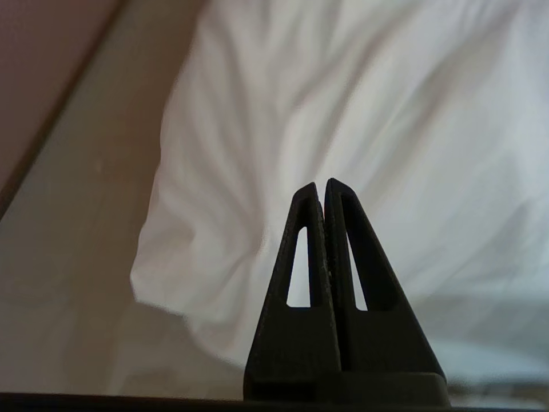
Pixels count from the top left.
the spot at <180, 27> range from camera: 160.5 cm
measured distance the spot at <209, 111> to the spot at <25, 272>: 87.5 cm
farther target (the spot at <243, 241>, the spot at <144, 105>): the spot at <144, 105>
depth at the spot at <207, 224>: 36.7 cm
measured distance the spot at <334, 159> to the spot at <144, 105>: 116.2 cm
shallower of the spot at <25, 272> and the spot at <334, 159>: the spot at <334, 159>
